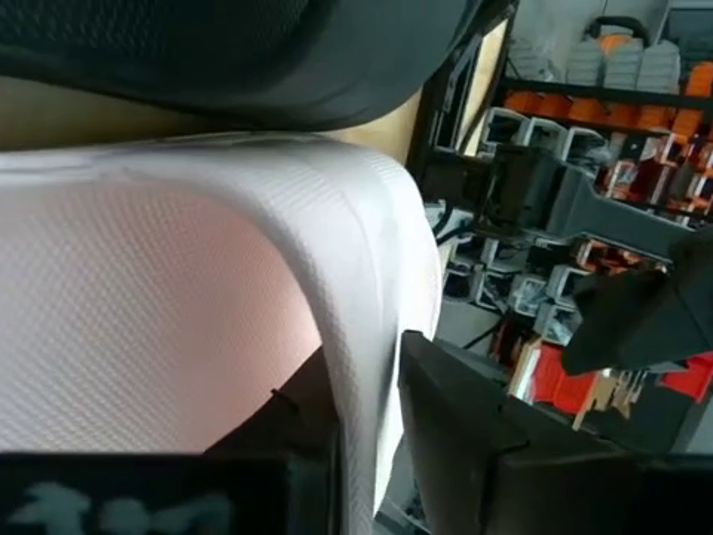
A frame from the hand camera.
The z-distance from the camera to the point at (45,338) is 3.9 in.
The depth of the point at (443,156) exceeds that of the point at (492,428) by 18.1 in.
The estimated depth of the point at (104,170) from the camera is 3.5 in.
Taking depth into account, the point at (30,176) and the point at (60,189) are 0.2 in apart.
